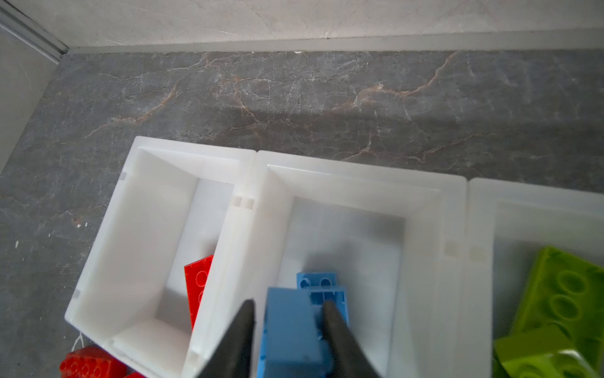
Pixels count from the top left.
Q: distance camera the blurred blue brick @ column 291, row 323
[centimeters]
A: That's 7.7 centimeters.
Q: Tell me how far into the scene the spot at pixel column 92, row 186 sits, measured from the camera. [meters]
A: About 0.304 meters from the camera.
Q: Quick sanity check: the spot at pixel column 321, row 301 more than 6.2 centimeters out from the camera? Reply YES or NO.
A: YES.
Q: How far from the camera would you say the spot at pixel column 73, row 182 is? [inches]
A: 12.6 inches from the camera.
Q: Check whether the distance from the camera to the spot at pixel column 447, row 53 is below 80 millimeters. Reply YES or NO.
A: NO.
